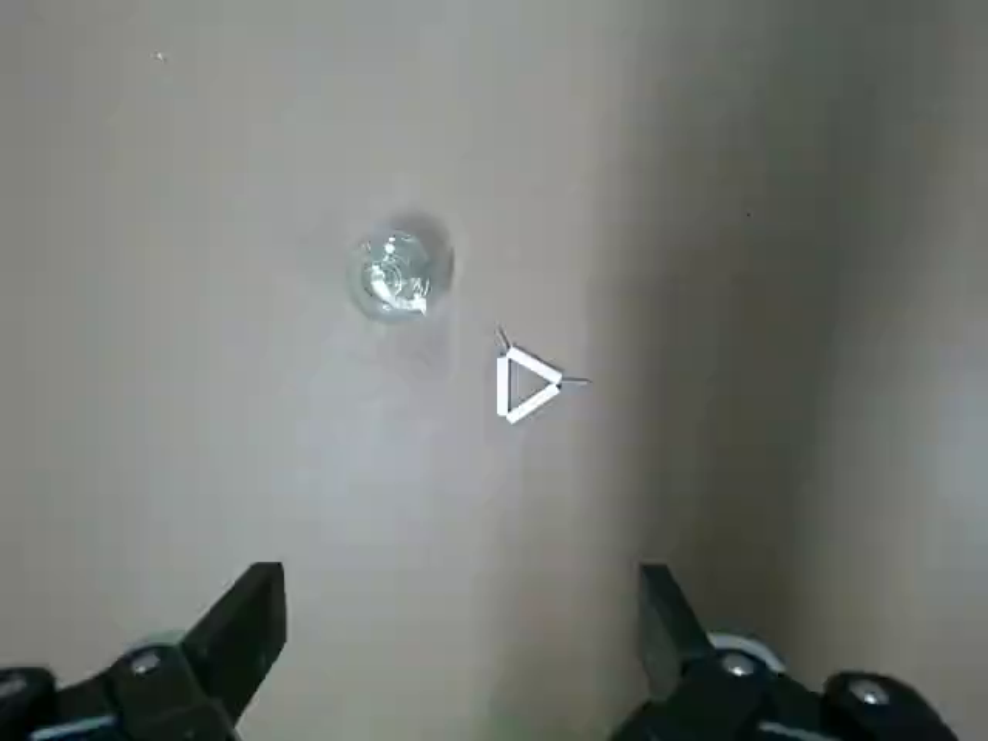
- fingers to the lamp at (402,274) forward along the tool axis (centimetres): 41.5
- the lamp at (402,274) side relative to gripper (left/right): left
